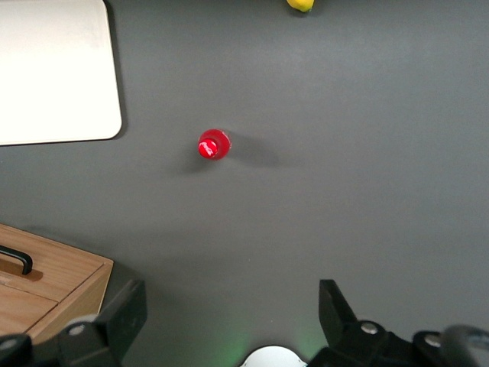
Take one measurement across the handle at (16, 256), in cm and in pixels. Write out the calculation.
Real span ≈ 6.3 cm
Edges: (6, 247), (31, 270)
Span in pixels = sqrt((31 - 6)^2 + (270 - 247)^2) = 34 px
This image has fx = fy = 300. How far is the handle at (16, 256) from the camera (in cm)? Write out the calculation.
Distance from the camera = focal length * real span / span in pixels = 300 * 6.3 / 34 = 55.6 cm
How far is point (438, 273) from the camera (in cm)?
67.0
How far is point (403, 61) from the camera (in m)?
0.576
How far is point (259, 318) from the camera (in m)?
0.683
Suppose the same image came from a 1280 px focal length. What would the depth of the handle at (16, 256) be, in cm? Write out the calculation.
Distance from the camera = focal length * real span / span in pixels = 1280 * 6.3 / 34 = 237.2 cm
